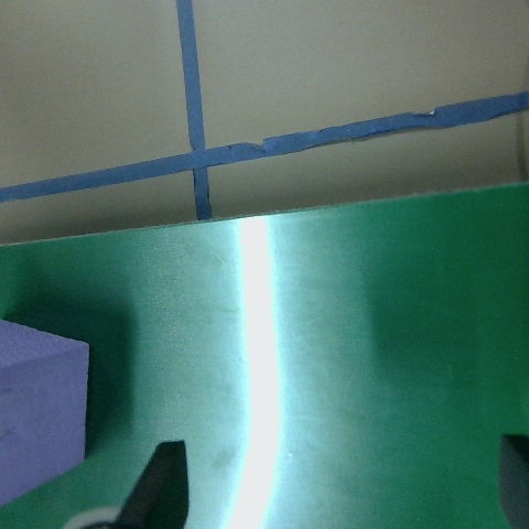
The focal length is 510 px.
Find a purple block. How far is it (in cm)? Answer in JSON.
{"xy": [17, 377], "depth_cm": 20.5}
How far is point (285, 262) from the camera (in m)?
0.196
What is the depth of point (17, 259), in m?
0.249
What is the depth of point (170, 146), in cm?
29.5
